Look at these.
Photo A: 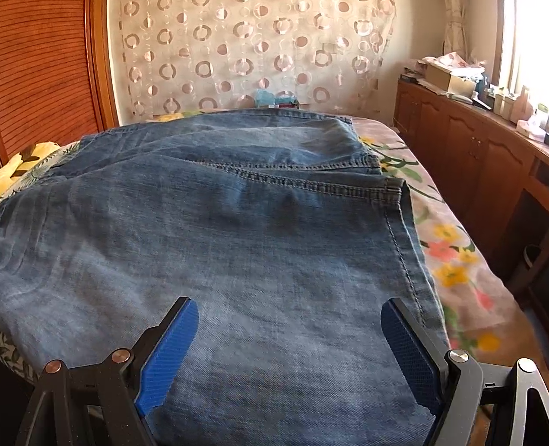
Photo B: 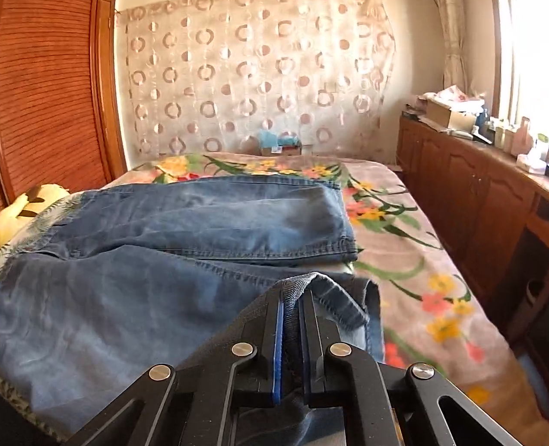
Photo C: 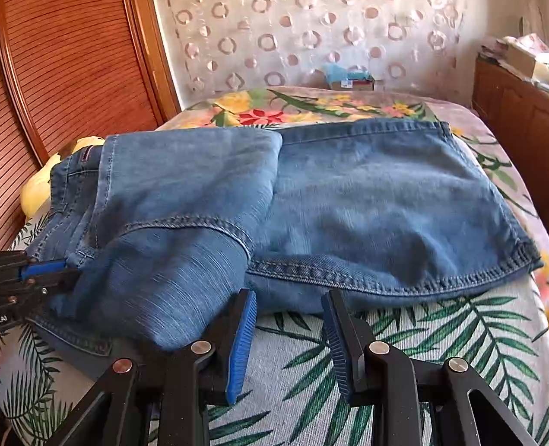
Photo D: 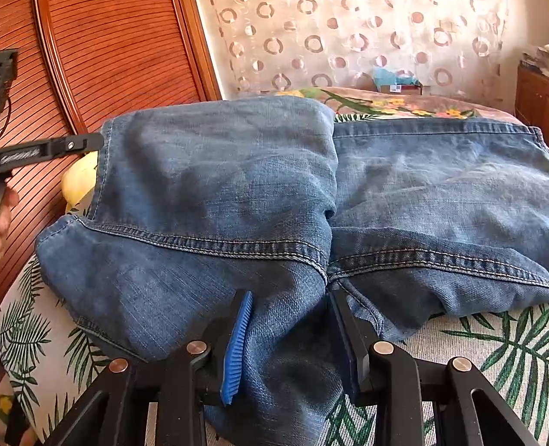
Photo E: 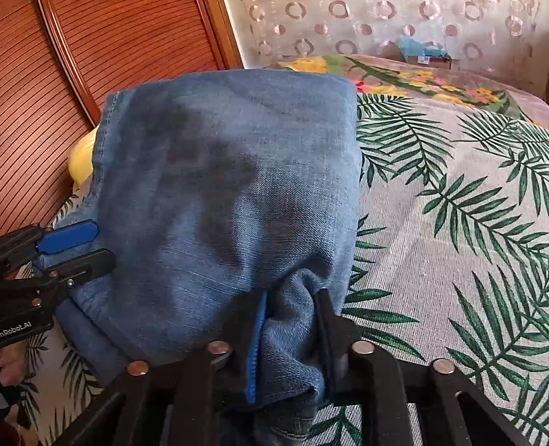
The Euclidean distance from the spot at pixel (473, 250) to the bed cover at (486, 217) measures 3.2 cm.
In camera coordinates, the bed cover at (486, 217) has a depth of 13.9 cm.
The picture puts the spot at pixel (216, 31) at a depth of 102.0 cm.
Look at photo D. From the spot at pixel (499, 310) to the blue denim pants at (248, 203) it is 18.1 cm.
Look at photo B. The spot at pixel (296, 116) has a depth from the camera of 198.9 cm.
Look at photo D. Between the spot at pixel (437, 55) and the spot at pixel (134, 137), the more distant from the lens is the spot at pixel (437, 55).
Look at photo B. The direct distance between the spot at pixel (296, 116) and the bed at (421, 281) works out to 171.8 cm.
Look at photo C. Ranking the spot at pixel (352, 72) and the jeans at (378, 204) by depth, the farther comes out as the spot at pixel (352, 72).
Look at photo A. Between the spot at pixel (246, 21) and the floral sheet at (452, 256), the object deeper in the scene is the spot at pixel (246, 21).
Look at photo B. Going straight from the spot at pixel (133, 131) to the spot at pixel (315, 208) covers 227.4 cm.
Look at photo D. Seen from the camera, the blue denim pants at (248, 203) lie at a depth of 17.6 cm.
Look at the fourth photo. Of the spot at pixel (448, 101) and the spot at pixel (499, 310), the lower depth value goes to the spot at pixel (499, 310).
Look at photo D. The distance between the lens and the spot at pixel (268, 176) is 18.5 cm.
